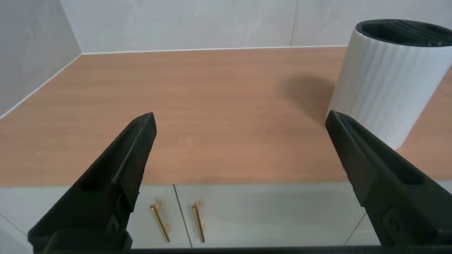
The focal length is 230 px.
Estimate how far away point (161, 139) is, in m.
0.459
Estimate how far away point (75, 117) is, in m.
0.521
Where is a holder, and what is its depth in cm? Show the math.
Position in the image: (390, 80)
Edge pixels: (348, 45), (431, 94)
Size in pixels = √((431 - 348)² + (94 - 45)²) = 96 px
Physical size ≈ 14.9 cm
Distance from the camera = focal length × physical size / size in pixels = 230 × 14.9 / 96 = 35.7 cm
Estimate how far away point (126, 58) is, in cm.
77.3
